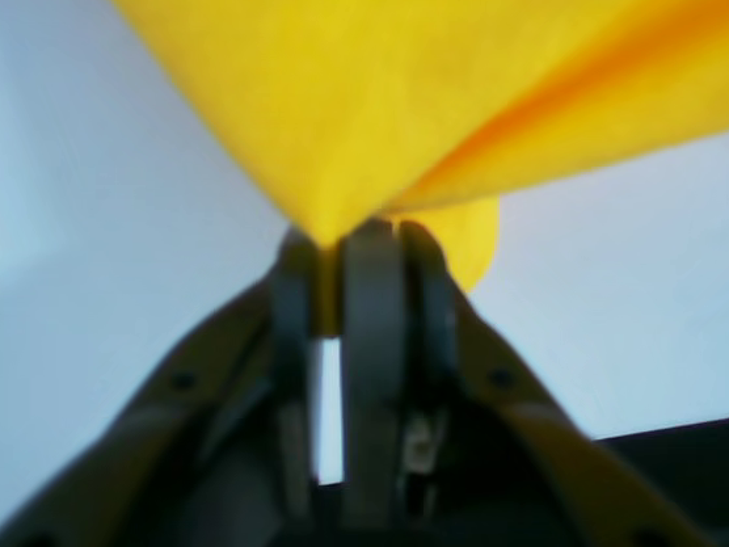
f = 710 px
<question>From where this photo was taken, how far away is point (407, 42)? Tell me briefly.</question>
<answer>Roughly 13.6 cm from the viewpoint.</answer>
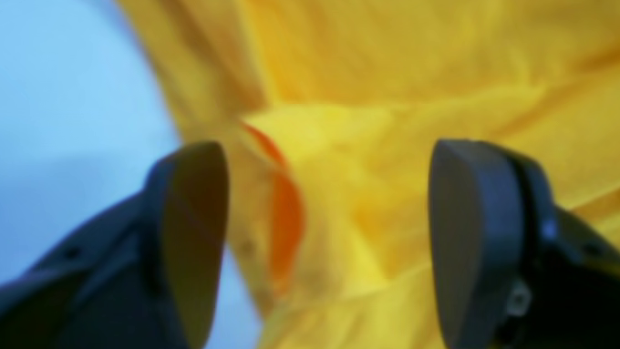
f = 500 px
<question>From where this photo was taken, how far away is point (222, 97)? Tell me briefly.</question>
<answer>Roughly 20.7 cm from the viewpoint.</answer>
